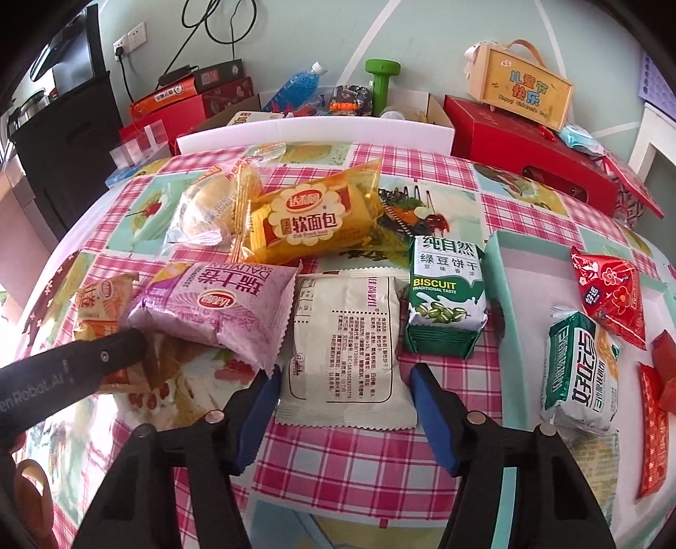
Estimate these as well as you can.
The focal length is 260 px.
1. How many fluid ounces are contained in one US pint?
One US pint contains 16 US fluid ounces.
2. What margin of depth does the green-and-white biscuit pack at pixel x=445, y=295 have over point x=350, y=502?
3.3 centimeters
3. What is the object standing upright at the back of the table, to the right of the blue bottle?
It is a green dumbbell.
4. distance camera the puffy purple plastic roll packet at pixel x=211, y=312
10.6 centimeters
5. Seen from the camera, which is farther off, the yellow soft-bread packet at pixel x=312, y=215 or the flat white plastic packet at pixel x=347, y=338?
the yellow soft-bread packet
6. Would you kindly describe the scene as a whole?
A table covered with a patterned cloth holds several wrapped snacks, with a shallow tray of further packets on the right. Behind them are boxes and assorted items against a pale wall, and a dark appliance stands to the left. Black gripper parts are visible in the foreground.
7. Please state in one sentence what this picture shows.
The picture shows a robotic gripper positioned over a table with a checked pink-and-white cloth, on which various packaged snacks are laid out.
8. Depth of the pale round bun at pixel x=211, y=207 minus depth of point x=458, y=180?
-6.8 centimeters
